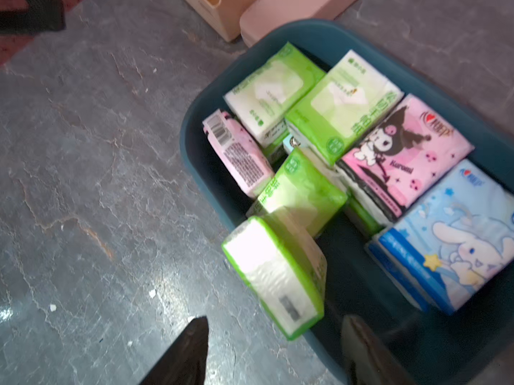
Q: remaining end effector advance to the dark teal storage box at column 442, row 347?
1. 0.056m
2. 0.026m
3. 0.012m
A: 2
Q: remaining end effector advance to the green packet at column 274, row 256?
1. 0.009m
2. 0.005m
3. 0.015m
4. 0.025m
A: 4
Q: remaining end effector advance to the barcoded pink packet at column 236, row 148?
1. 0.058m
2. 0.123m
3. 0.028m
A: 2
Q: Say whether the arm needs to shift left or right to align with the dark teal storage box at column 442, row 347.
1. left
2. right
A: 2
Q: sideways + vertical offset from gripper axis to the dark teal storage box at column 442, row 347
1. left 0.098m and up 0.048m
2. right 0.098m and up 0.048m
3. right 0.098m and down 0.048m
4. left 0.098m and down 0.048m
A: 3
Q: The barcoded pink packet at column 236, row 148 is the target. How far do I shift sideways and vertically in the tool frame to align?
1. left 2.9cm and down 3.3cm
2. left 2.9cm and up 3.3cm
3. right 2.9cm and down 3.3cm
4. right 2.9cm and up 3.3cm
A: 2
